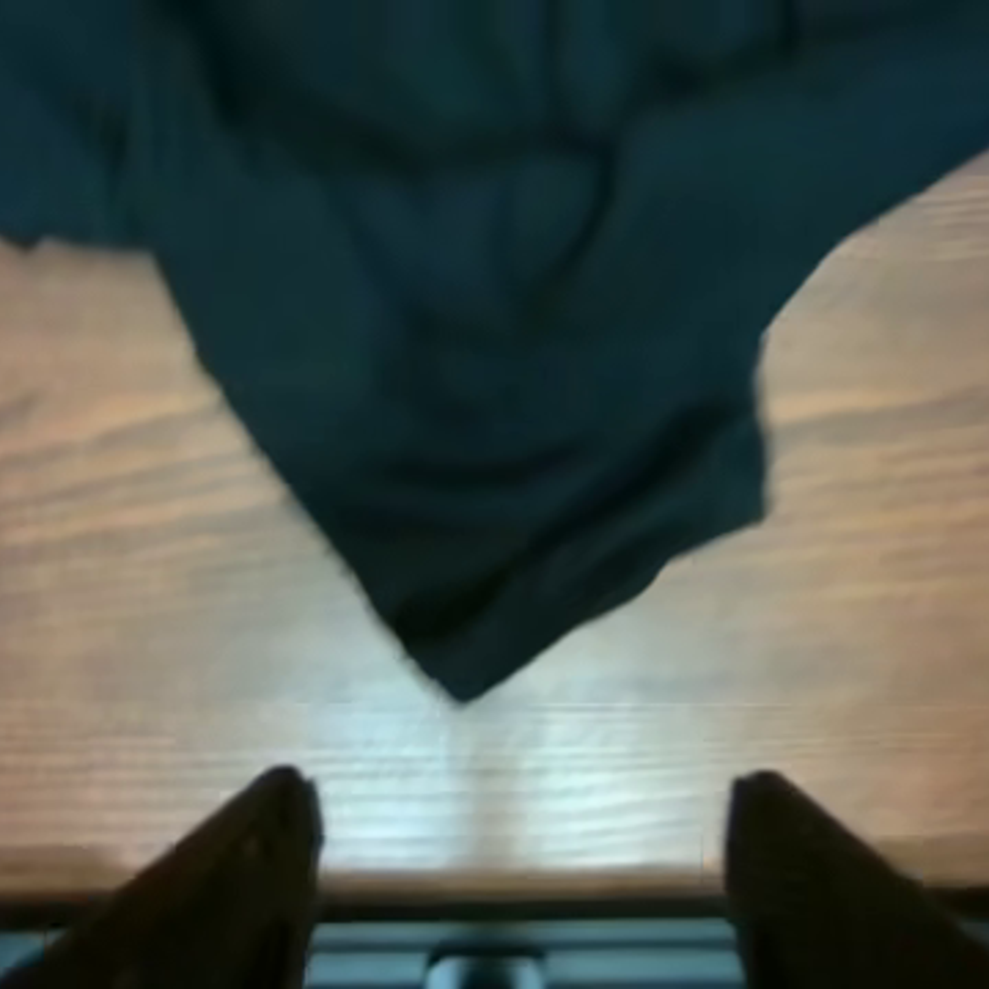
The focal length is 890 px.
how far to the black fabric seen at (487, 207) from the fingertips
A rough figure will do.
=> 0.25 metres, roughly.
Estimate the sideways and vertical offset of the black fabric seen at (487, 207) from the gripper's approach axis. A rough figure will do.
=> It's 0.01 metres to the left and 0.03 metres up.
